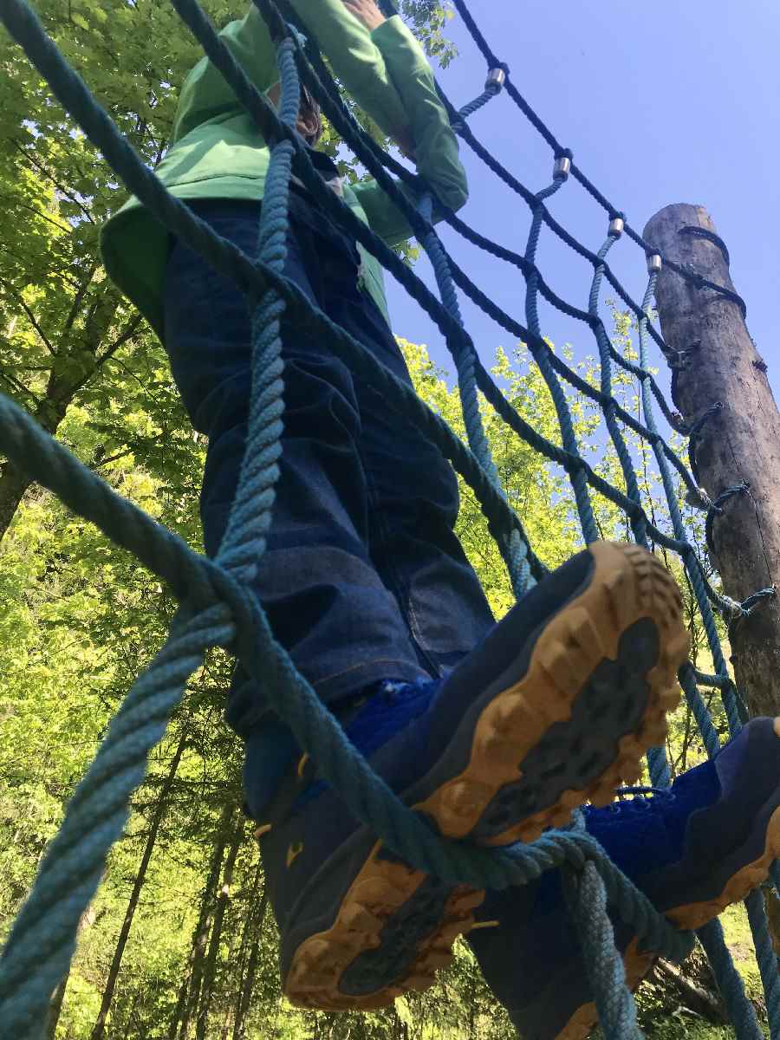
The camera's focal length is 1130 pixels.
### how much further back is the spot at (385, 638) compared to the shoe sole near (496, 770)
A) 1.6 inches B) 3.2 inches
B)

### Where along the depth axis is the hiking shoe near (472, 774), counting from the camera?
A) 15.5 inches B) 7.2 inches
A)

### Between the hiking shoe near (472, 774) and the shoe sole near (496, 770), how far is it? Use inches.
0.3 inches.

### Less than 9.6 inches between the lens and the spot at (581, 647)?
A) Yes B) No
B)

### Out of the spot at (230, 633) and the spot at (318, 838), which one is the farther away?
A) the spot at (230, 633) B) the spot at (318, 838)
B)

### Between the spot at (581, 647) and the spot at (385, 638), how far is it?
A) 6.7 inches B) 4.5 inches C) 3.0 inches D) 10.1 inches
B)

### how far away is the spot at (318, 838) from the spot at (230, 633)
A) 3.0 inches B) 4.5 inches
B)

